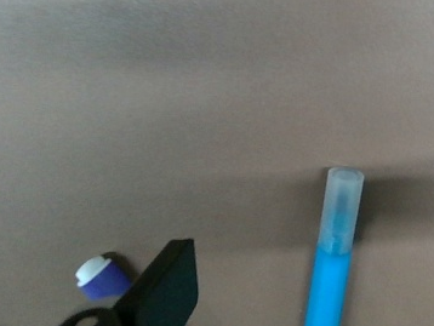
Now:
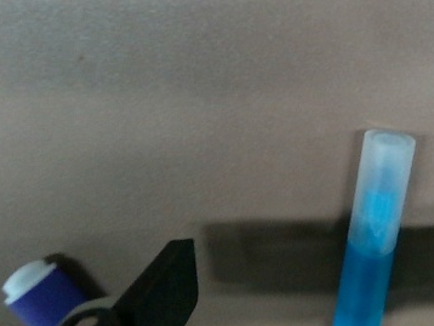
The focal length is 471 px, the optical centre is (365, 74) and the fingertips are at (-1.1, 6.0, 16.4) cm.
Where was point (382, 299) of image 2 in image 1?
[342, 287]
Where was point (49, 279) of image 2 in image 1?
[106, 270]
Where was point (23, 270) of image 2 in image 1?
[89, 263]
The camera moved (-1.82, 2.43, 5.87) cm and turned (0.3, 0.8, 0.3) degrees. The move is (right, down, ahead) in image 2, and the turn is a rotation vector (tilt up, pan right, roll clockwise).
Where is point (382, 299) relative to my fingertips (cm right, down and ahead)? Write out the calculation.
In image 1: (342, 287)
Lens distortion: small
Without the rotation = (342, 287) rotated by (-0.3, -0.8, -0.3) degrees = (336, 290)
Shift in x = 336 - 382 = -46 px
Pixels from centre = 336 - 365 = -29 px
Depth = (focal length × move right - pixels from centre × move ahead) / shift = (471 × (-1.82) - (-29) × 5.87) / (-46) = (-857.22 - (-170.23)) / (-46) = -686.99 / (-46) = 14.9 cm
Right of the camera = (x - centre x) × depth / focal length = (382 - 365) × 14.9 / 471 = 0.5 cm
Down from the camera = (y - centre y) × depth / focal length = (299 - 74) × 14.9 / 471 = 7.1 cm
Offset = (right, down, depth) - fingertips = (0.5, 7.1, 14.9) - (-1.1, 6.0, 16.4) = (1.6, 1.1, -1.5) cm
Is that point where the fingertips would close? maybe
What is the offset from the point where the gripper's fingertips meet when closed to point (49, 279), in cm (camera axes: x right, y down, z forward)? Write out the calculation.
In image 1: (106, 270)
Lens distortion: small
Without the rotation = (106, 270) rotated by (-0.3, -0.8, -0.3) degrees = (98, 276)
Shift in x = 98 - 49 = 49 px
Pixels from centre = 98 - 365 = -267 px
Depth = (focal length × move right - pixels from centre × move ahead) / shift = (471 × (-1.82) - (-267) × 5.87) / 49 = (-857.22 - (-1567.29)) / 49 = 710.07 / 49 = 14.5 cm
Right of the camera = (x - centre x) × depth / focal length = (49 - 365) × 14.5 / 471 = -9.7 cm
Down from the camera = (y - centre y) × depth / focal length = (279 - 74) × 14.5 / 471 = 6.3 cm
Offset = (right, down, depth) - fingertips = (-9.7, 6.3, 14.5) - (-1.1, 6.0, 16.4) = (-8.6, 0.3, -1.9) cm
Is that point where the fingertips would close? no
